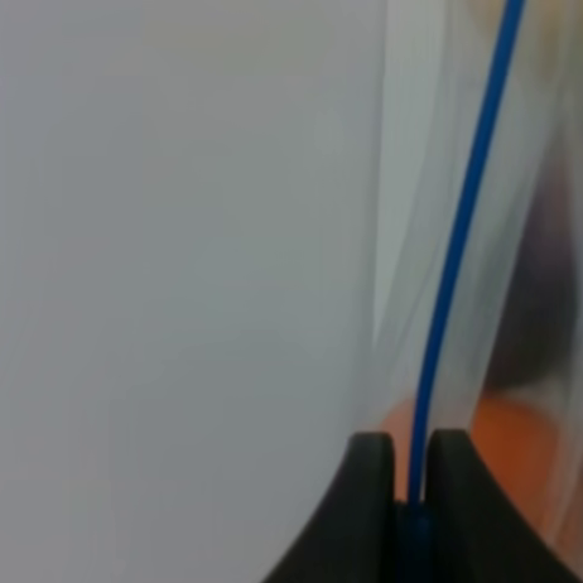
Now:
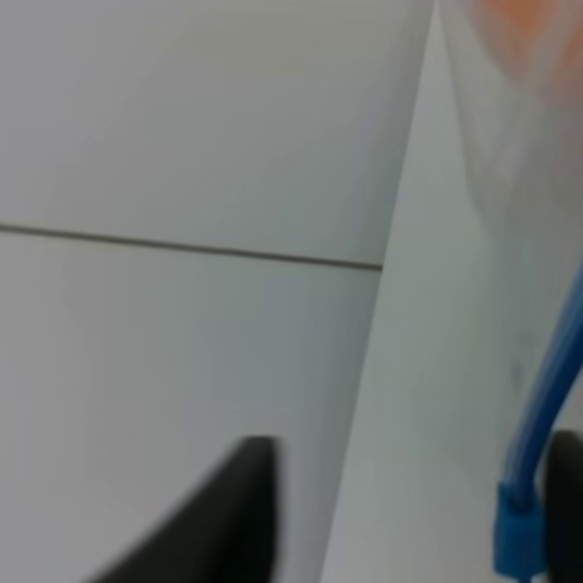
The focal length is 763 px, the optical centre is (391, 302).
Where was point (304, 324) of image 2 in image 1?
out of view
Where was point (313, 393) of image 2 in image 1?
out of view
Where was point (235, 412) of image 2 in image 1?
out of view
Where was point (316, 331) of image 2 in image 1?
out of view
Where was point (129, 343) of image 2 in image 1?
out of view
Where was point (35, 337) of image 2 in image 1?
out of view
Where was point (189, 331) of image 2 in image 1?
out of view
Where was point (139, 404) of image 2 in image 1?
out of view
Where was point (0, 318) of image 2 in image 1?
out of view
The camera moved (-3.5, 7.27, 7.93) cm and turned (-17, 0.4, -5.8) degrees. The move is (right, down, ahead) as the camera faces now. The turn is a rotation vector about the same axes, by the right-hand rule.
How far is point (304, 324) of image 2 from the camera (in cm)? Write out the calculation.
In image 1: out of view, so can't triangulate
Depth by eye ≈ 49.2 cm
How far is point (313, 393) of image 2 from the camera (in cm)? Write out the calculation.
In image 1: out of view, so can't triangulate
Depth by eye ≈ 50.5 cm
